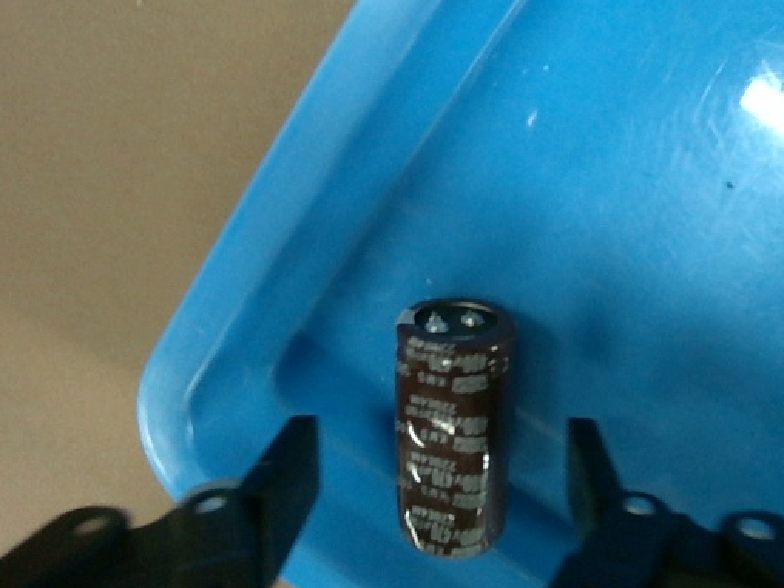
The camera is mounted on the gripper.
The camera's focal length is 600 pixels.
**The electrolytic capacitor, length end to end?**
6.7 cm

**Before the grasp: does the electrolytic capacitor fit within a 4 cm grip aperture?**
yes

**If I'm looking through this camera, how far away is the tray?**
14.9 cm

